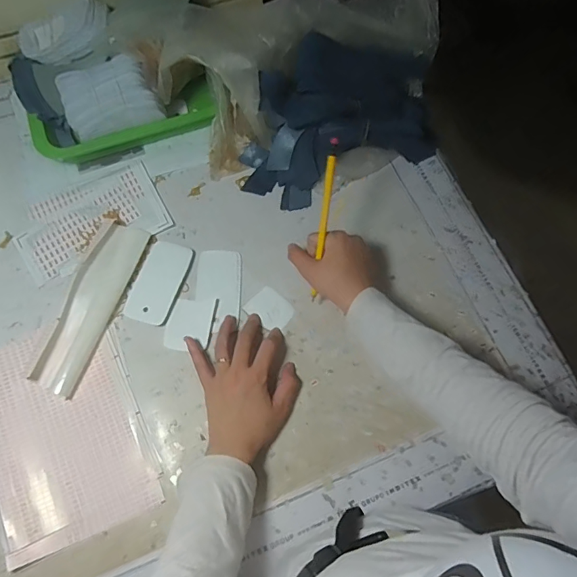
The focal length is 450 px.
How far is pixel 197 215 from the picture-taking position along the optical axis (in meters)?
0.58

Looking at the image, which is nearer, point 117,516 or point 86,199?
point 117,516

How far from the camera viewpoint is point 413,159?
1.989 ft

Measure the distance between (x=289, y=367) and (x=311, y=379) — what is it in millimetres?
28

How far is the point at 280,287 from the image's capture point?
54.8 cm

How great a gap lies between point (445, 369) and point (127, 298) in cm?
35.8

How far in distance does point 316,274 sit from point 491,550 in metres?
0.31

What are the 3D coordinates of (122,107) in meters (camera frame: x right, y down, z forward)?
(-0.198, -0.216, 0.541)

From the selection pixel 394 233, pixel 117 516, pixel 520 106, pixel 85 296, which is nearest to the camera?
pixel 117 516

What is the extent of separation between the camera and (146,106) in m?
0.55

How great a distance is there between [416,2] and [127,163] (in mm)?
446

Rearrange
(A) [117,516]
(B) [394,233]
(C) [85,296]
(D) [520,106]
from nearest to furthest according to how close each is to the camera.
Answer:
(A) [117,516]
(C) [85,296]
(B) [394,233]
(D) [520,106]

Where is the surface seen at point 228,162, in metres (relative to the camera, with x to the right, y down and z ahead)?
(-0.078, -0.165, 0.595)

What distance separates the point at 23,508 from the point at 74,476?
51mm

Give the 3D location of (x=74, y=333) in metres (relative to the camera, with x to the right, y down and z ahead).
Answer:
(-0.239, 0.050, 0.506)

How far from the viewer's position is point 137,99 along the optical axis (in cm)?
54.8

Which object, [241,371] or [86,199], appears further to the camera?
[86,199]

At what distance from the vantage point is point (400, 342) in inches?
17.19

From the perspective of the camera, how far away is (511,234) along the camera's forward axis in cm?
171.5

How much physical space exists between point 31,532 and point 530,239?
168.7cm

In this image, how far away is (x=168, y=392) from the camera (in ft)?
1.63

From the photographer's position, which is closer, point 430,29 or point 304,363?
point 304,363

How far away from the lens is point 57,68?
59.7cm
